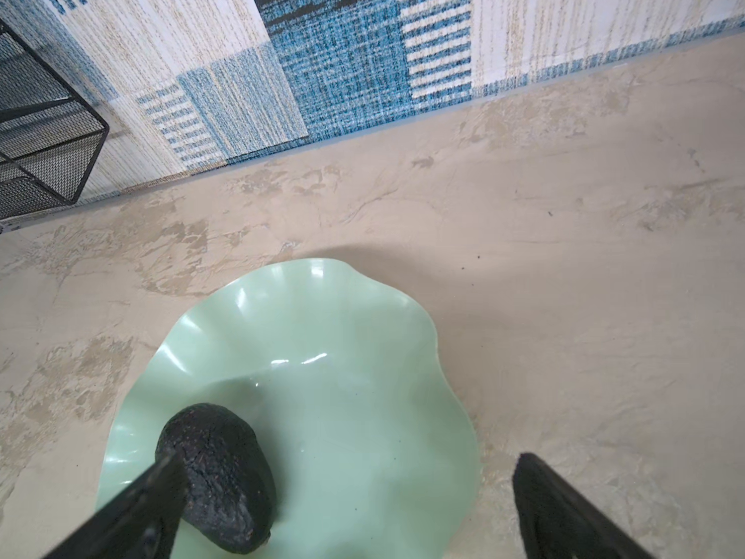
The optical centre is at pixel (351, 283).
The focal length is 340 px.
- Can you work out the 3D position of the avocado relative to the camera? Please use x forward, y left, z up and give the numbers in cm.
= 19.6, 6.9, -11.4
